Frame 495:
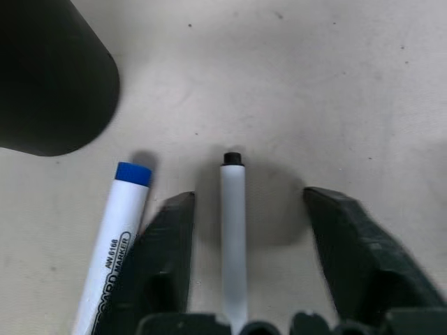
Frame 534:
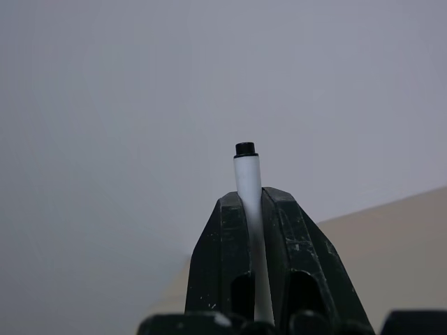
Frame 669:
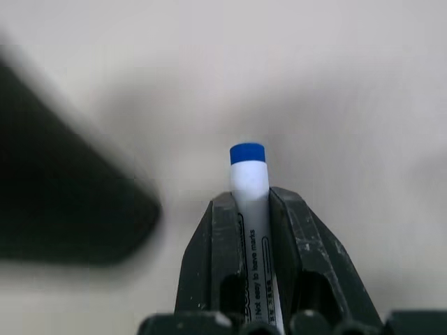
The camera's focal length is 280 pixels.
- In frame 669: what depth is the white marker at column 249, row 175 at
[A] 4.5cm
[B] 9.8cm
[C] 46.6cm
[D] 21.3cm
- B
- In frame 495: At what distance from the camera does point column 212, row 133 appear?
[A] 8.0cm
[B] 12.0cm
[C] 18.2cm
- B
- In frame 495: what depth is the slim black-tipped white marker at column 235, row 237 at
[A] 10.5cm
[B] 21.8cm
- A
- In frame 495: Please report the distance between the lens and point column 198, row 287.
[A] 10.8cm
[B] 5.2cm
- A
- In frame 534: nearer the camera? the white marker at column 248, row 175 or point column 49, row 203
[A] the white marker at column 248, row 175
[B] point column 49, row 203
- A
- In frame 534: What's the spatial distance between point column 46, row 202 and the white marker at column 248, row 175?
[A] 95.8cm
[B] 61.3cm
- A
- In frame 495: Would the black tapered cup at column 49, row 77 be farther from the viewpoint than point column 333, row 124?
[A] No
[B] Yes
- A
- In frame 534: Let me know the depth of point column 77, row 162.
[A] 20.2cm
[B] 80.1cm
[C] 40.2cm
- B
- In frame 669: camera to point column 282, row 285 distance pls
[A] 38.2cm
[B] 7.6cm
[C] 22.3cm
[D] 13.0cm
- B
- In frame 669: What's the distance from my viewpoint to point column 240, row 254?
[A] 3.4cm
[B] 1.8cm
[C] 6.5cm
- C
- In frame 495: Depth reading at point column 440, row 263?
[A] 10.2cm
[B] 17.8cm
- A
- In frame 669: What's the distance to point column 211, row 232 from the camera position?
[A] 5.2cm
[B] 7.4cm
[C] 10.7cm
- B
